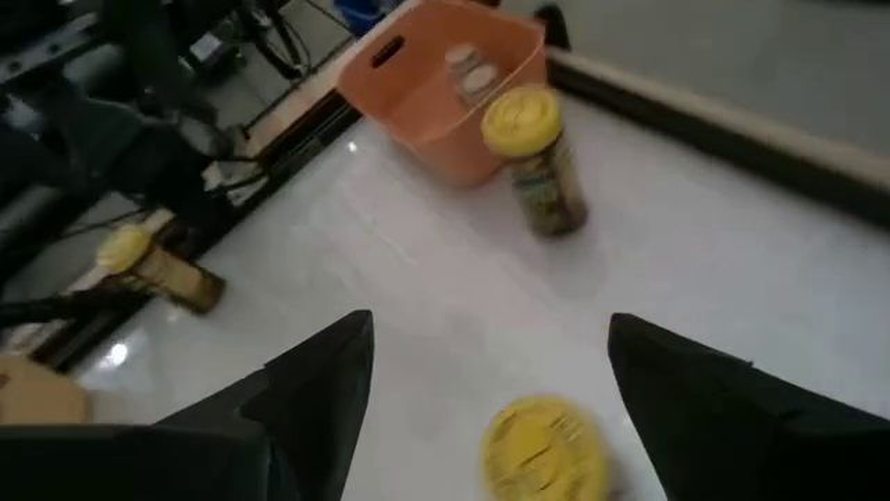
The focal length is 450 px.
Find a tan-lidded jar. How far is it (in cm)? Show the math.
Position in the image: (131, 256)
Endpoints: (107, 238), (213, 306)
Size in the image = √((213 − 107)² + (306 − 238)²) = 126 px
Real size ≈ 11.6 cm
Distance from the camera = focal length × real size ÷ size in the image = 450 × 11.6 ÷ 126 = 41.4 cm
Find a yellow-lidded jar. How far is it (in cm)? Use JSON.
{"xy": [523, 134], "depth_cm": 26.8}
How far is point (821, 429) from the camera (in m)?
0.056
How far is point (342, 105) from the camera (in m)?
0.590
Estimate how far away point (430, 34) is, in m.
0.500
